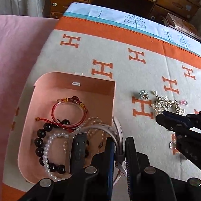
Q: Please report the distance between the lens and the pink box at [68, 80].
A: 24.8cm.
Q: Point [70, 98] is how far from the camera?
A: 25.5cm.
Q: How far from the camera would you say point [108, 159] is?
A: 8.8cm.
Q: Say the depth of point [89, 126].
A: 13.5cm.
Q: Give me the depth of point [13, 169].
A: 19.1cm.
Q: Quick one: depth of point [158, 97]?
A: 30.6cm.
